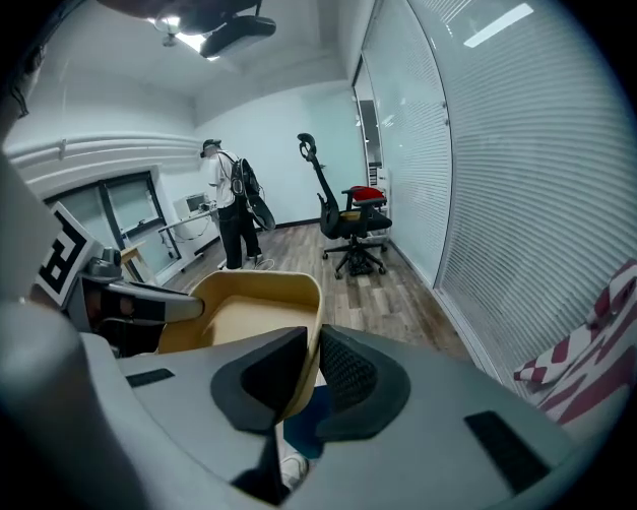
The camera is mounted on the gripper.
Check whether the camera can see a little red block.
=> no
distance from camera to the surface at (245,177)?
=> 1.49 m
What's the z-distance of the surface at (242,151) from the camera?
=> 2.29 m
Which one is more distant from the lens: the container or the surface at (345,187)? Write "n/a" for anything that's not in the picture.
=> the surface at (345,187)
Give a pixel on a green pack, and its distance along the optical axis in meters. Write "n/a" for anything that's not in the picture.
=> n/a
